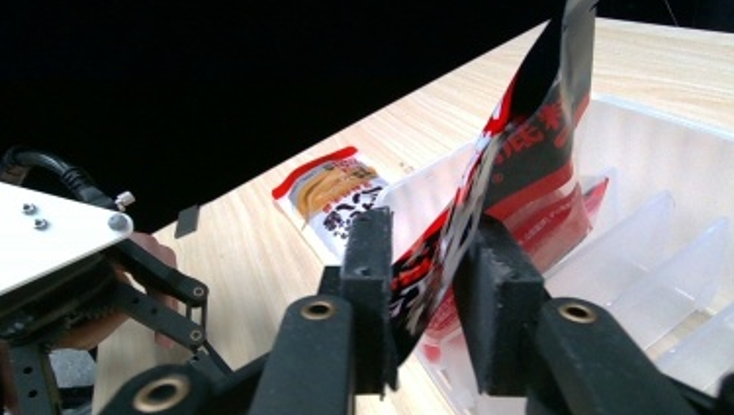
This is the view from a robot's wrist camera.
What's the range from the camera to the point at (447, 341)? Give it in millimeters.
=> 164
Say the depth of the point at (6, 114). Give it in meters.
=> 0.817
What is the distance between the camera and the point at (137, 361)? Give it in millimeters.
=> 304
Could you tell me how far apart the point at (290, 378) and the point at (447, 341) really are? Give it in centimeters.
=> 11.9
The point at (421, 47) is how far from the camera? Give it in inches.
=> 42.8
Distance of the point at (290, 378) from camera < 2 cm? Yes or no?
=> No.
